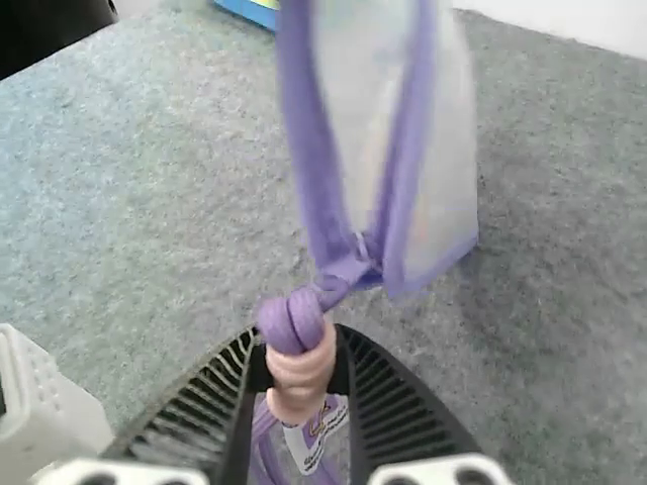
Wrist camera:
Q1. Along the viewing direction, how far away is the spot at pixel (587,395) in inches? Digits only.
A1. 9.2

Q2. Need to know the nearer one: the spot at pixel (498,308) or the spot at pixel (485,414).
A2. spot at pixel (485,414)

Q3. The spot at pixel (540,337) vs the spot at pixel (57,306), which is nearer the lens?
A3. spot at pixel (540,337)

